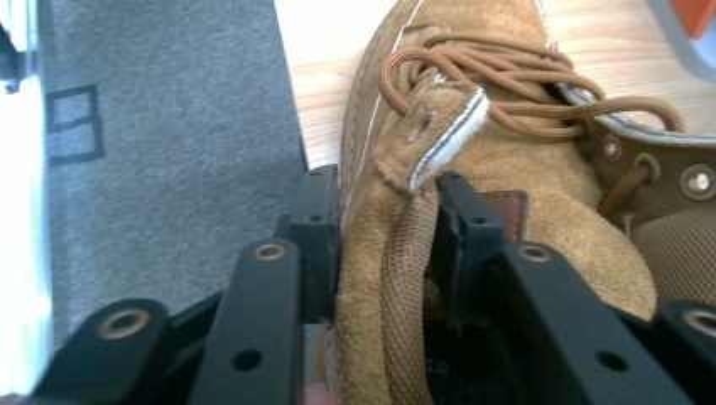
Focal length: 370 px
Point (333,122) is how far from point (299,220)?
A. 158 millimetres B. 86 millimetres C. 533 millimetres D. 290 millimetres
A
Between point (183,210) and point (75,373), which is at greater depth?
A. point (75,373) B. point (183,210)
B
Tell me which of point (299,220) and point (254,113) sits nearer to the lens.
A. point (254,113) B. point (299,220)
B
Compute the depth of point (471,306) in camera coordinates.
A. 84 millimetres B. 53 millimetres C. 33 millimetres D. 21 millimetres
A
